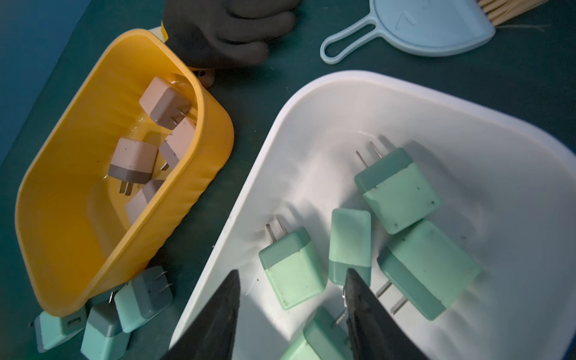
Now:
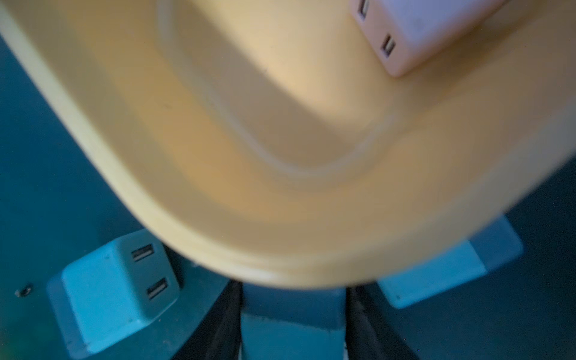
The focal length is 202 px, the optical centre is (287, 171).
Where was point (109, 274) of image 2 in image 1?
[53, 318]
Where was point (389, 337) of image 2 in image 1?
on the gripper
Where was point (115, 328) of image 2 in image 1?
[51, 341]
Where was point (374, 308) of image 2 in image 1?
on the gripper
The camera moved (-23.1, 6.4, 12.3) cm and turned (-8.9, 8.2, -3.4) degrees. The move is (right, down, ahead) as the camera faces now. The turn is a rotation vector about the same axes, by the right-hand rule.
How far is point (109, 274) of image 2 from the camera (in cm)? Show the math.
Same point in image 1: (53, 318)
Lens distortion: small, but non-square pixels can throw off triangulation
Depth ≈ 8.9 cm
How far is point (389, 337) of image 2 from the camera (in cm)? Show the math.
Same point in image 1: it moves with the camera, so can't triangulate
Depth ≈ 6.3 cm
